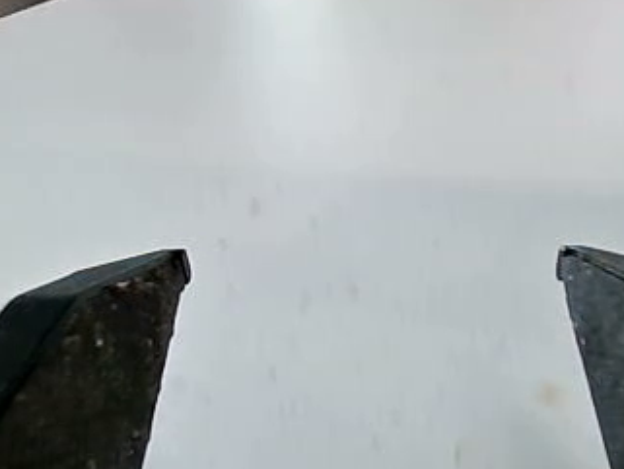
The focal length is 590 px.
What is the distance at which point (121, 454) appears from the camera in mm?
78

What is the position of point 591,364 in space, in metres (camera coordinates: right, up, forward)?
(0.041, -0.019, 0.083)

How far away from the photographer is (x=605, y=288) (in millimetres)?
79

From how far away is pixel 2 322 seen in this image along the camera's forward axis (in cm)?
7.0

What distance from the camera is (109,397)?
0.07 meters

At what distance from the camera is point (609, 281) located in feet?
0.25

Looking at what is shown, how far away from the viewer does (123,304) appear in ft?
0.26

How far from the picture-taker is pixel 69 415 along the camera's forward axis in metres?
0.07

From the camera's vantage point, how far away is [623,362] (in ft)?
0.24

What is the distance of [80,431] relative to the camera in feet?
0.23
